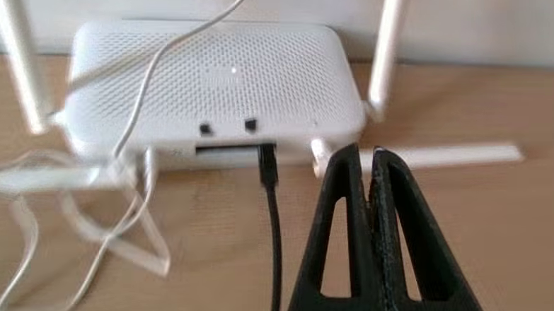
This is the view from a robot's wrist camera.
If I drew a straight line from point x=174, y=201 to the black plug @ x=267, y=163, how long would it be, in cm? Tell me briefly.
Measured point to point, point x=174, y=201 and the black plug @ x=267, y=163 are 7cm apart.
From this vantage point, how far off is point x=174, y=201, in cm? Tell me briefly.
Point x=174, y=201 is at a depth of 32cm.
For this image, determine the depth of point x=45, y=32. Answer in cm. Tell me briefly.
Along the camera's viewing axis, point x=45, y=32 is 36cm out.
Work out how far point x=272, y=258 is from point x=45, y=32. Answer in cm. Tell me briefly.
The real-world distance between point x=272, y=258 and point x=45, y=32 is approximately 24cm.
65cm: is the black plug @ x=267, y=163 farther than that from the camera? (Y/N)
N
